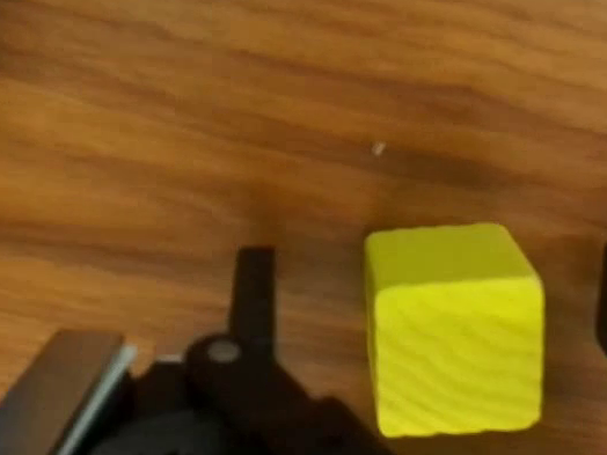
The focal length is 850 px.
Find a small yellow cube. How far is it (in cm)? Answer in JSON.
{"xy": [458, 347], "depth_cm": 14.4}
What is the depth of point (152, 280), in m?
0.172
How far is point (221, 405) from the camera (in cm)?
10.7
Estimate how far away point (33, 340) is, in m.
0.177
